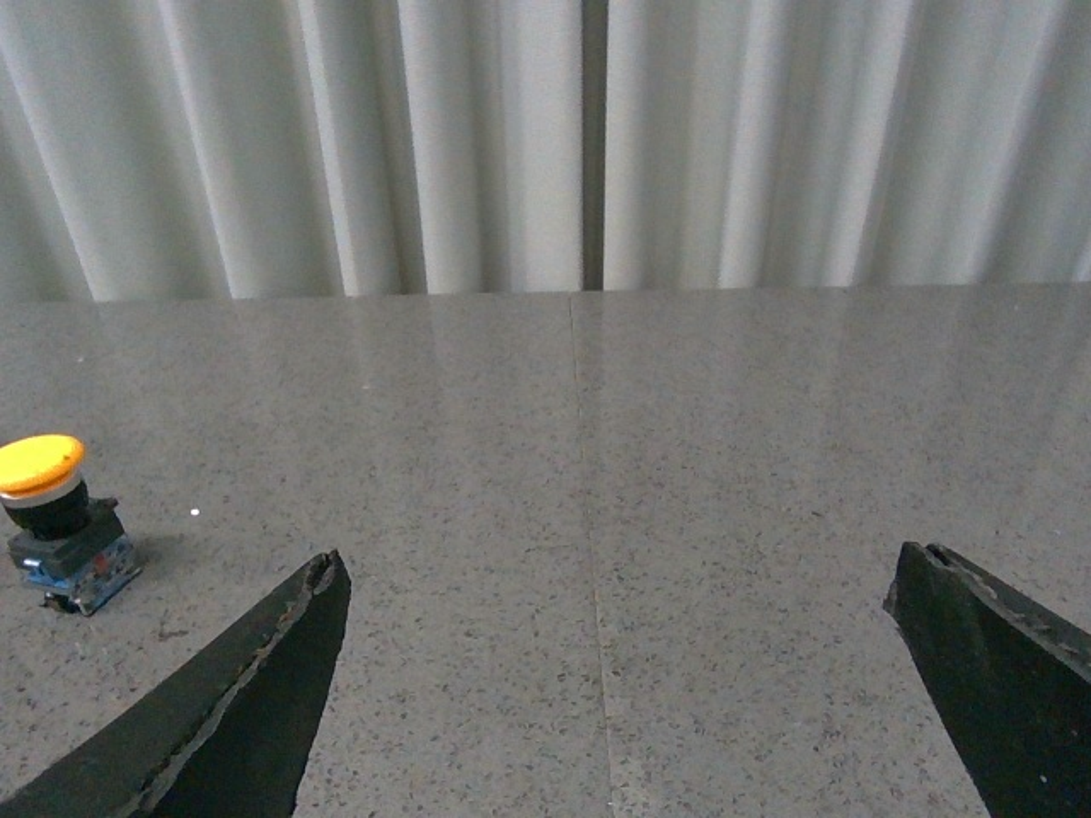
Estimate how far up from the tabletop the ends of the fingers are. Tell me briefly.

I'd estimate 6.3 inches.

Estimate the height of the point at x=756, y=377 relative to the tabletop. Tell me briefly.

It's 0.0 inches up.

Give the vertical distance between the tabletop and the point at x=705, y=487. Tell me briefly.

It's 0.0 inches up.

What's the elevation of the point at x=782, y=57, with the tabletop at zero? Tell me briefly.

It's 8.0 inches up.

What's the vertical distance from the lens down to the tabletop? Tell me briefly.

It's 9.1 inches up.

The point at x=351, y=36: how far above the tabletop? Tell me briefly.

It's 8.8 inches up.

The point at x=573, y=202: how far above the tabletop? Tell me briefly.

It's 3.2 inches up.

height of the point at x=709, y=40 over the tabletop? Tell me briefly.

It's 8.5 inches up.

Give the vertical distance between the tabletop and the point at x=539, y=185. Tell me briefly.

Its height is 3.8 inches.

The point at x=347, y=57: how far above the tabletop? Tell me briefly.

Its height is 8.1 inches.

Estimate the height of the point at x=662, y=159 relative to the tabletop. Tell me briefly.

It's 4.6 inches up.

